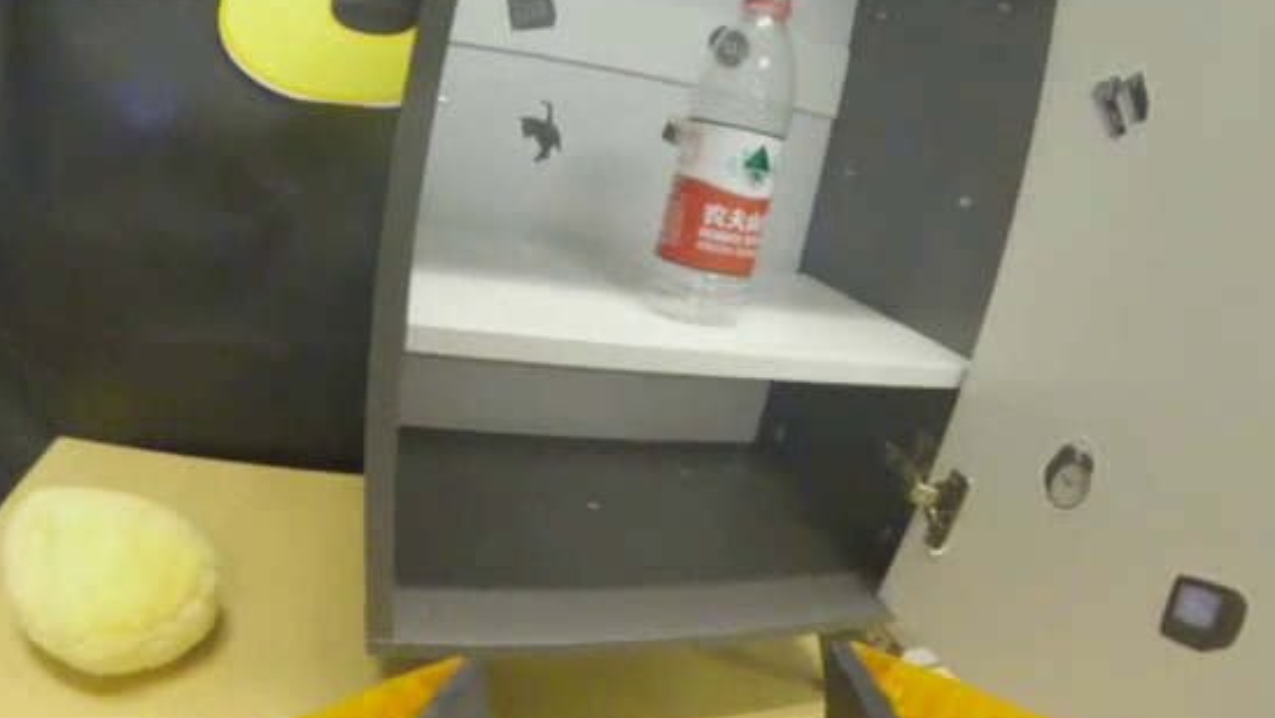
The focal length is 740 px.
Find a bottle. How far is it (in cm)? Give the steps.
Location: (728, 138)
Opposite edges: (668, 125), (785, 148)
Apparent size = √((785 − 668)² + (148 − 125)²) = 119 px
Real size ≈ 6.8 cm
Depth = focal length × real size ÷ apparent size = 740 × 6.8 ÷ 119 = 42.3 cm
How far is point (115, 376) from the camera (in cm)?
59.3
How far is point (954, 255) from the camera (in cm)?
46.3
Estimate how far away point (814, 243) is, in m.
0.637
